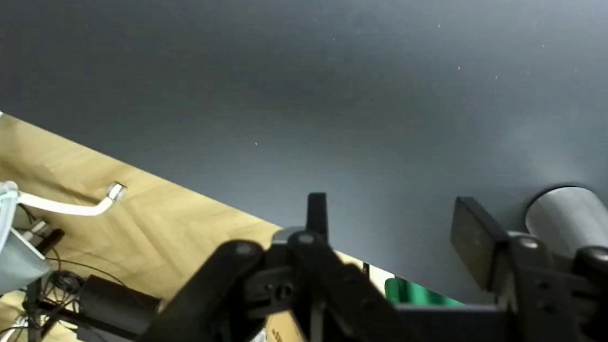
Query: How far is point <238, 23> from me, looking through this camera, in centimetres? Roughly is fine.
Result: 49
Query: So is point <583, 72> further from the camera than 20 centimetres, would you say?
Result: Yes
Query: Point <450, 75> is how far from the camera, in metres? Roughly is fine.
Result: 0.47
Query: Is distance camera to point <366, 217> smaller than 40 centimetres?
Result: No
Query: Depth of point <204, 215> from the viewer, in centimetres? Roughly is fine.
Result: 168
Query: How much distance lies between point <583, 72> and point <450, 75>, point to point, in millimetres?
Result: 147
